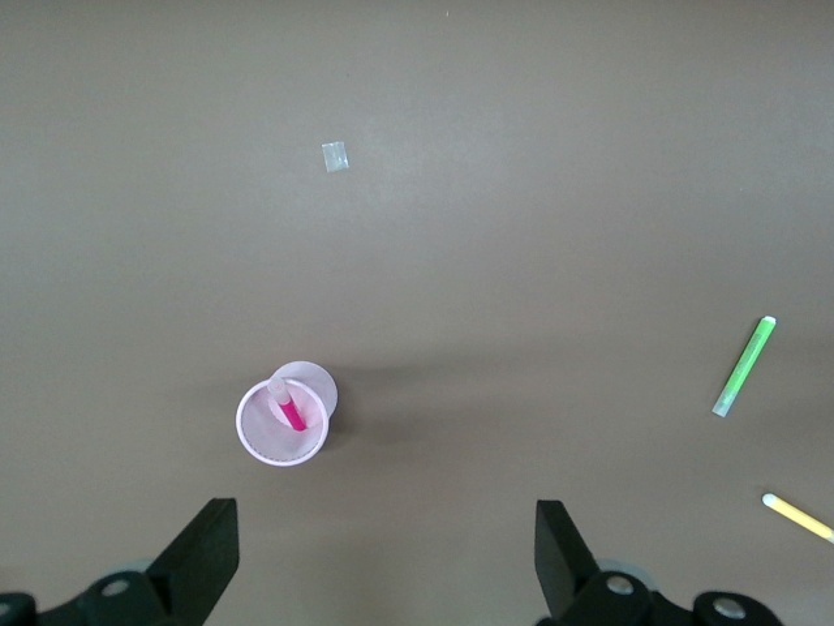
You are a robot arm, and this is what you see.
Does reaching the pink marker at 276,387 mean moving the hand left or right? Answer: Hmm, left.
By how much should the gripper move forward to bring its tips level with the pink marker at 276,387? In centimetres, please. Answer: 31.9 centimetres from the fingertips.
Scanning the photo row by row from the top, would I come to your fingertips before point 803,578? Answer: Yes.
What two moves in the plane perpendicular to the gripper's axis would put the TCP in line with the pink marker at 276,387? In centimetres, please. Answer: You'd move 12.9 centimetres left and 3.2 centimetres down.
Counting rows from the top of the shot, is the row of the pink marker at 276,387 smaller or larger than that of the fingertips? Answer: The row number is smaller for the pink marker at 276,387.
